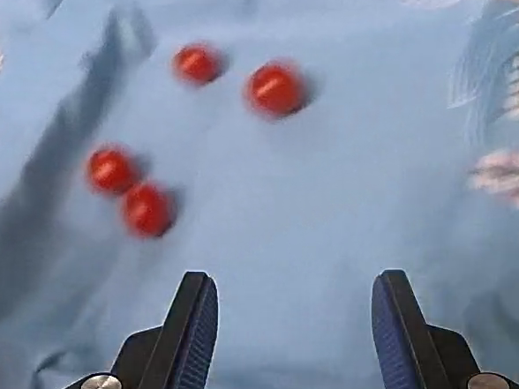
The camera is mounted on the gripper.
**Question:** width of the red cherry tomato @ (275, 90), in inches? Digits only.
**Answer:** 1.2

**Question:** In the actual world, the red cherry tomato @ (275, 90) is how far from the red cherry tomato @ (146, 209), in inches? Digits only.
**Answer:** 3.7

